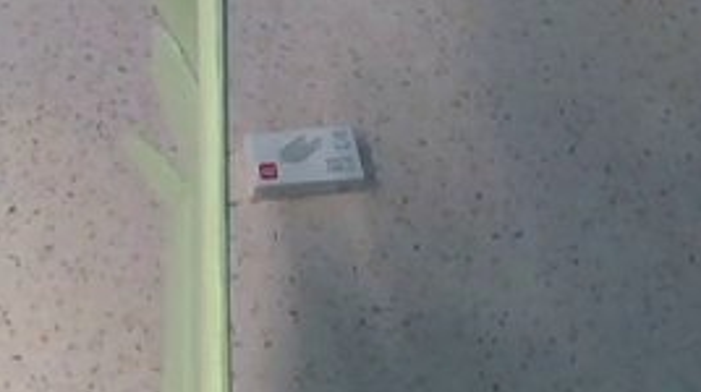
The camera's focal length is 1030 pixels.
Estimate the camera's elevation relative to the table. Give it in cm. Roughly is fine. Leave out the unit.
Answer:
44
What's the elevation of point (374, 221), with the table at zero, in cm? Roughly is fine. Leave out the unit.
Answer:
0
